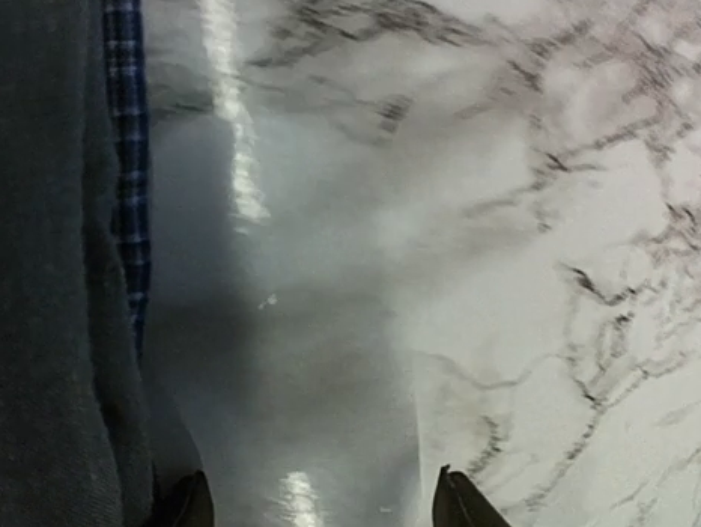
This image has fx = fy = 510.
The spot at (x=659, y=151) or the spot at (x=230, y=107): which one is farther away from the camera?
The spot at (x=659, y=151).
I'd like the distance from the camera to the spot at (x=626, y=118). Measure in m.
0.112m.
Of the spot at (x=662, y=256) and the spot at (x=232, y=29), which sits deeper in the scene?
The spot at (x=662, y=256).
